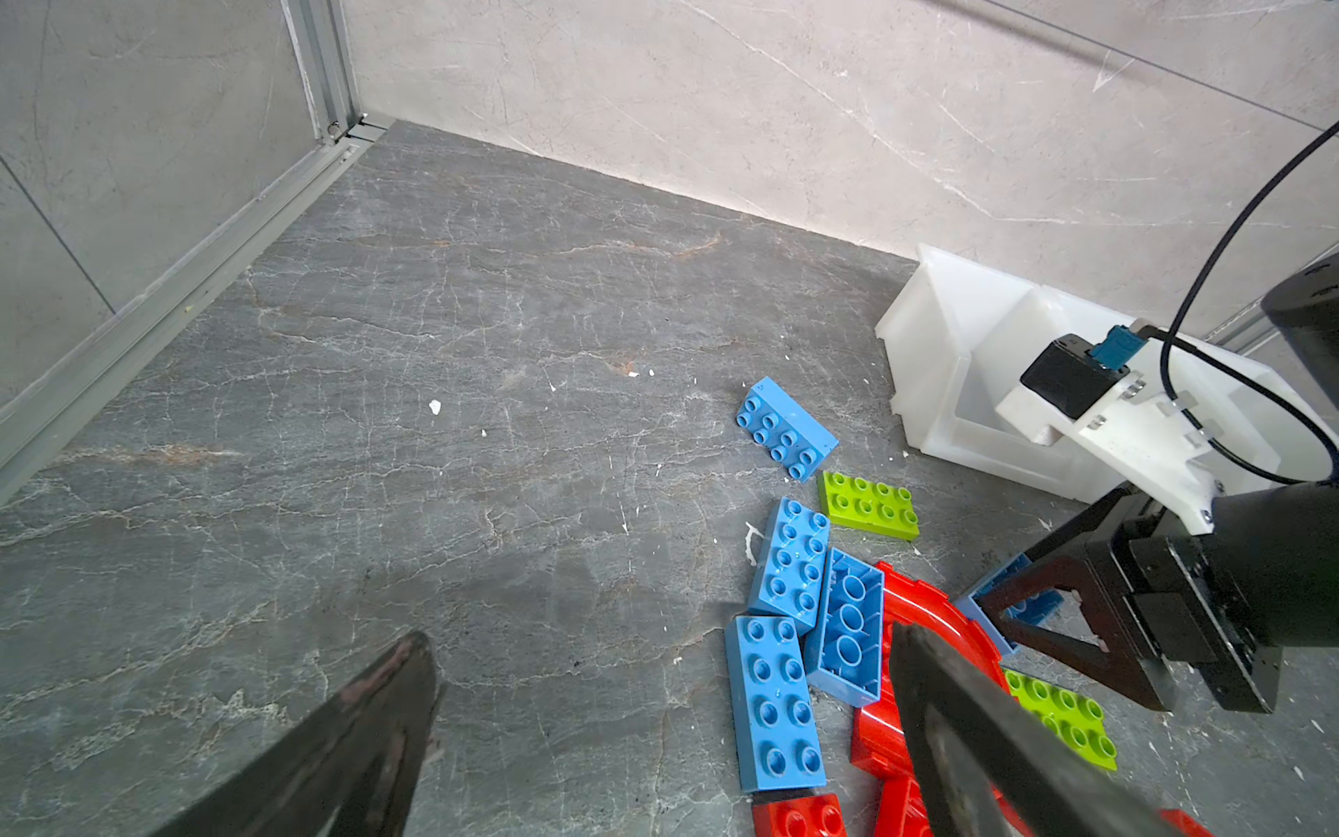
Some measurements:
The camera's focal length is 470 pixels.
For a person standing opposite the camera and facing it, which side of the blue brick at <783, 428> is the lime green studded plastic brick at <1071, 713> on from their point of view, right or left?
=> left
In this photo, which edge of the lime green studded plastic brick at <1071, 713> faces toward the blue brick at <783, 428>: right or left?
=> left
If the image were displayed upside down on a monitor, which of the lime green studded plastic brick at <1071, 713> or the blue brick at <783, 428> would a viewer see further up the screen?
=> the lime green studded plastic brick
